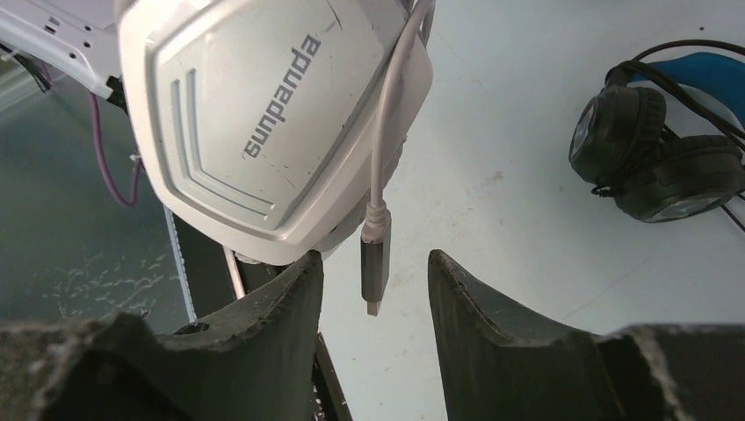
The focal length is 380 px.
The gripper needs to line up with the earcup at 686,179; what side-to-side move does that take? In inches, please.
=> 10 inches right
What is the distance between the camera and the plug at 376,228? In inches, please.
=> 5 inches
How far ahead, along the approach direction, is the earcup at 686,179 from the gripper fingers? In inches, please.
=> 6 inches
